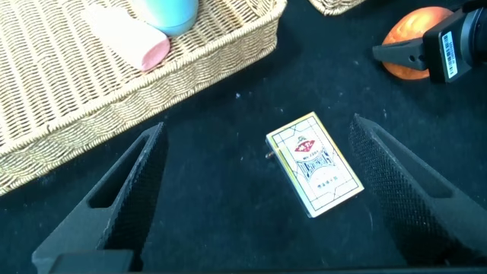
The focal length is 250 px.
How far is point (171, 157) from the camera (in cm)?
28.1
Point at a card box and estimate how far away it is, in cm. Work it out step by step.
Pixel: (314, 163)
Endpoints: (290, 121), (337, 204)
Size in pixels = sqrt((337 - 290)^2 + (204 - 121)^2) = 95 px
True size ≈ 9.7 cm
Distance from the camera = focal length * true size / size in pixels = 250 * 9.7 / 95 = 25.5 cm
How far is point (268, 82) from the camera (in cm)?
30.9
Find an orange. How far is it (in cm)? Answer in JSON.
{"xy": [415, 24], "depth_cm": 25.7}
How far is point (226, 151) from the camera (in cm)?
28.2
